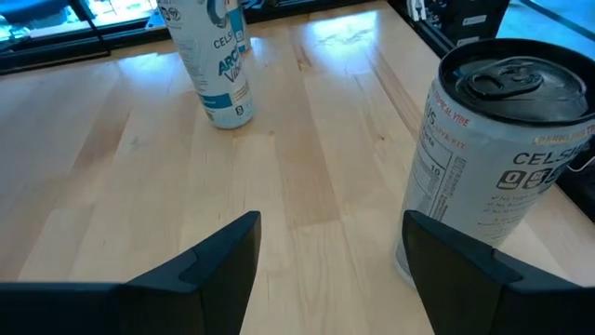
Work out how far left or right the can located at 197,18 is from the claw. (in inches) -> For the can located at 197,18: 3.8 in left.
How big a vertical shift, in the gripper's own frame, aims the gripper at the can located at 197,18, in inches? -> Offset is 3.5 in up.
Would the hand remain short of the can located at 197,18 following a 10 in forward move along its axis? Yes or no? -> no
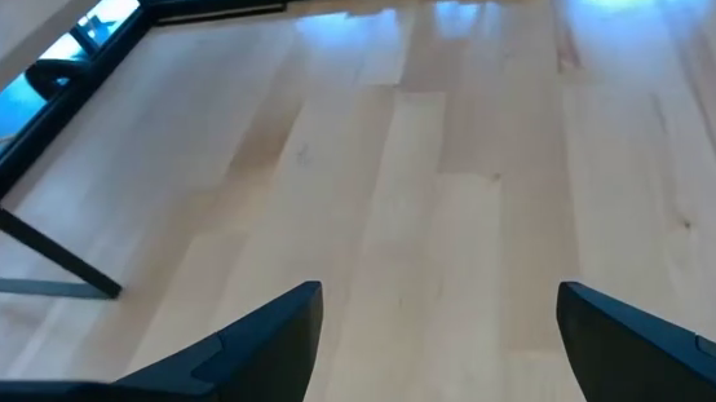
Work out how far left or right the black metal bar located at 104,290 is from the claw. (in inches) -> For the black metal bar located at 104,290: 8.7 in left.
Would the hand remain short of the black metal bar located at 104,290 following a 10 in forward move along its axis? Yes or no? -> no
